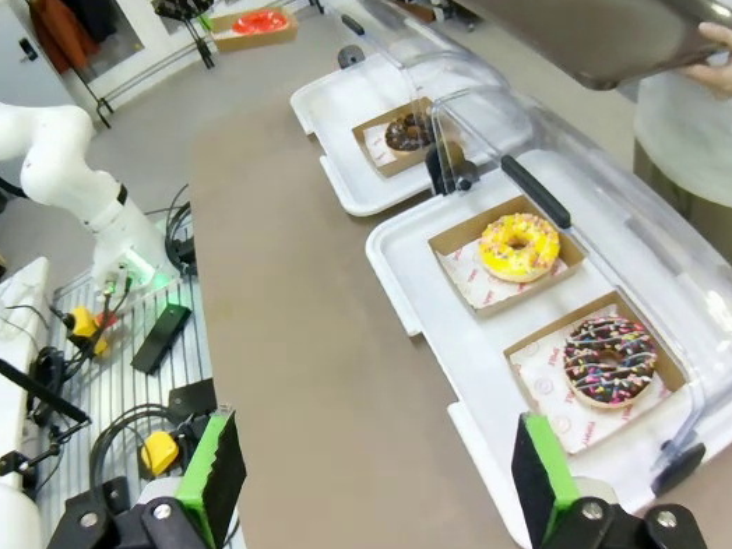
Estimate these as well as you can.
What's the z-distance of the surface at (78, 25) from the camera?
about 306.6 centimetres
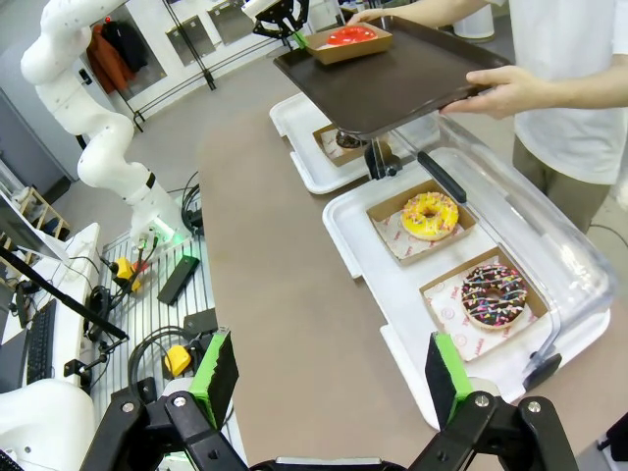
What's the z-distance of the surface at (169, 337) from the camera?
about 80.6 centimetres
